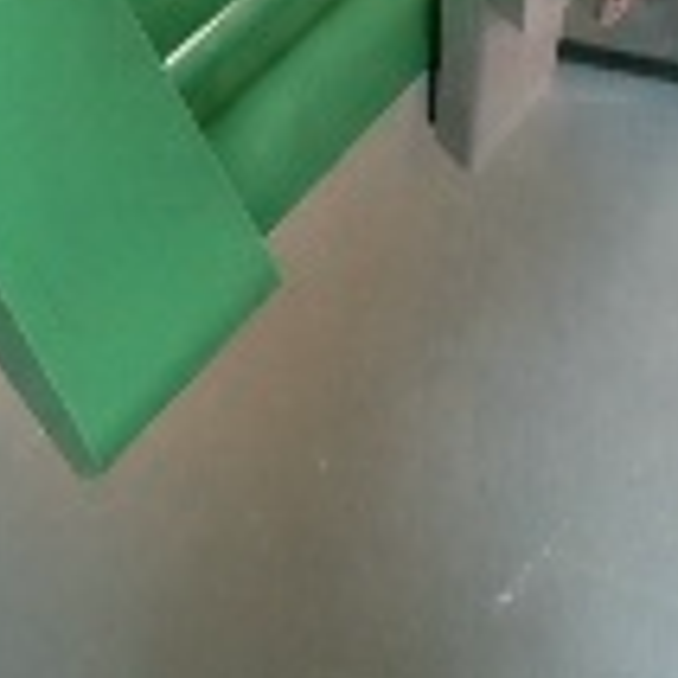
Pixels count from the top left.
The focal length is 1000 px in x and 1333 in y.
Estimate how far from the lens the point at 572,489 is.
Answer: 22.0 cm
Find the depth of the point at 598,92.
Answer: 26.5 cm
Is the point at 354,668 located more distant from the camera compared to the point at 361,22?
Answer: Yes
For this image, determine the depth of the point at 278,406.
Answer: 23.0 cm
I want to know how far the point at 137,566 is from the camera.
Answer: 21.5 cm
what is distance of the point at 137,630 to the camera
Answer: 21.0 cm
